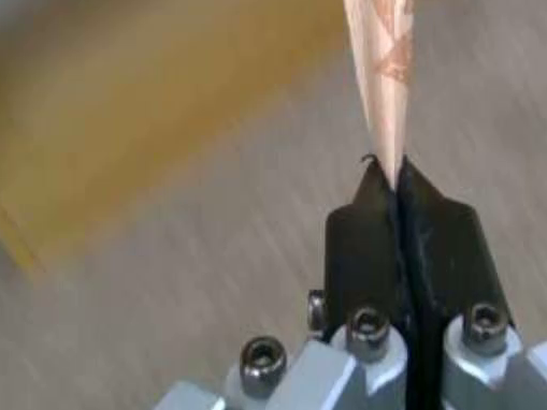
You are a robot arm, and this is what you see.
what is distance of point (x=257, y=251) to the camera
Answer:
47.0 centimetres or so.
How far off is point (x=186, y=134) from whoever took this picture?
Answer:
That's 57.8 centimetres.
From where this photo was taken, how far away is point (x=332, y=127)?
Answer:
I'd say 53.3 centimetres.
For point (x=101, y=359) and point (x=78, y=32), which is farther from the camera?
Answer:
Point (x=78, y=32) is further away.
